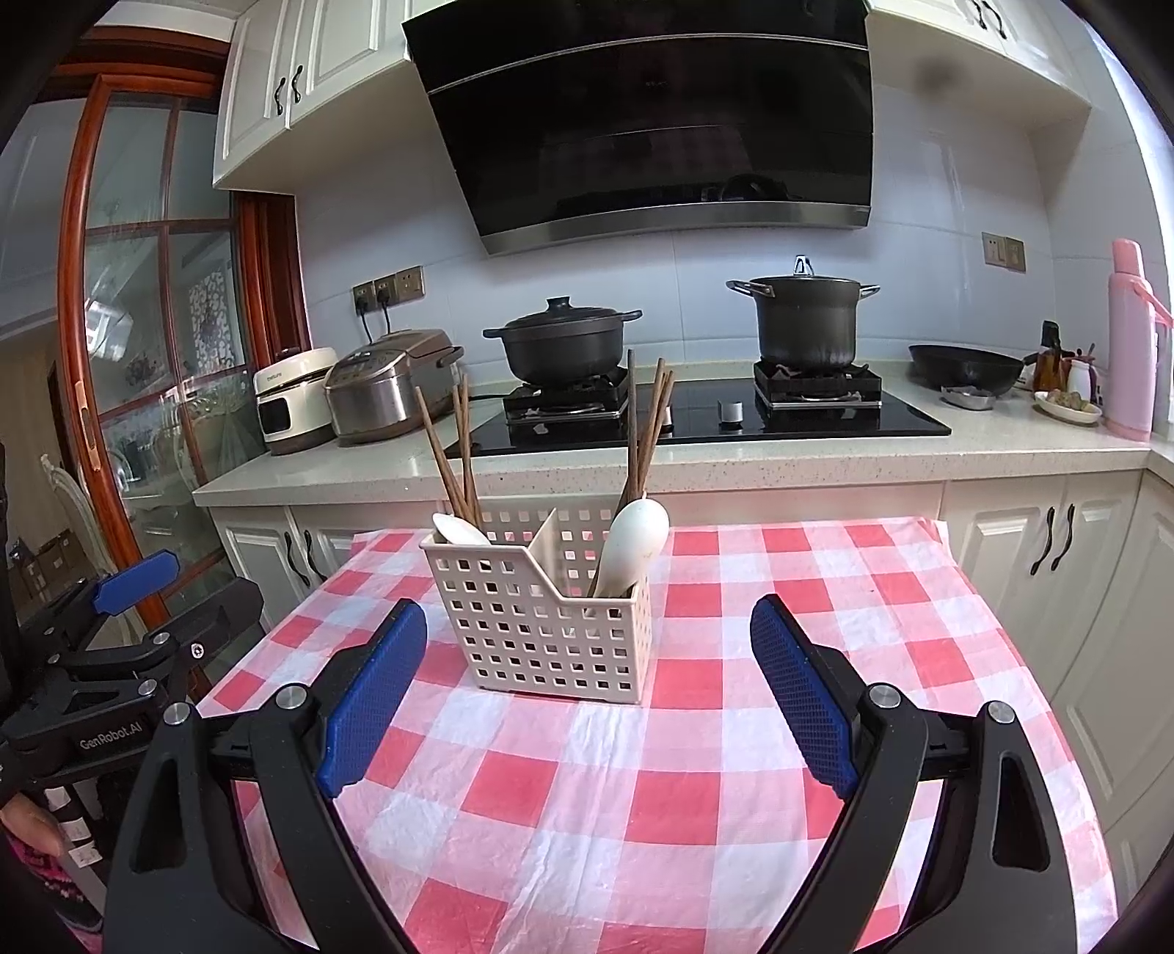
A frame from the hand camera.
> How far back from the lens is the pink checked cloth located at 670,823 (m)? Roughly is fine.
Roughly 0.22 meters.
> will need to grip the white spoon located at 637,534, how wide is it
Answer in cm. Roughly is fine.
Roughly 3 centimeters.
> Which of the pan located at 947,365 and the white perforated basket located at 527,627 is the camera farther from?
The pan.
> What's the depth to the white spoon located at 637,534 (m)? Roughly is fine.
Roughly 0.28 meters.
